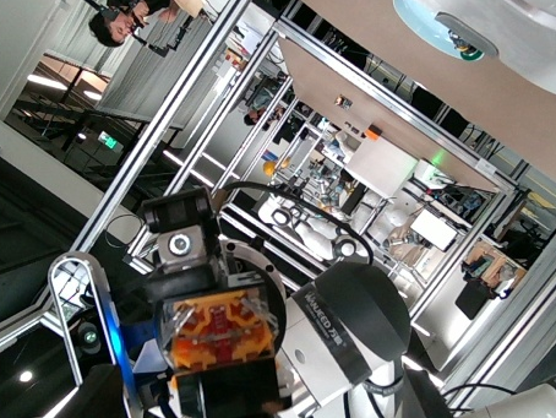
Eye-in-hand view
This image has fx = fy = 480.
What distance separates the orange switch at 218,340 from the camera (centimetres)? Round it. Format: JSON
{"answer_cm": 26}
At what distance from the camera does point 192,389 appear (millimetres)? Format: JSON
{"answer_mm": 258}
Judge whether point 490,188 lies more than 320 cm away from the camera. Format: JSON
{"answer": false}
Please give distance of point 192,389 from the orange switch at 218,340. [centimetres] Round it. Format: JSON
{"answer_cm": 3}
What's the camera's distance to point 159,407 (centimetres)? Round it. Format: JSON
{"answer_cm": 30}
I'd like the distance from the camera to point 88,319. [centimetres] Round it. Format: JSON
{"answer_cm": 29}
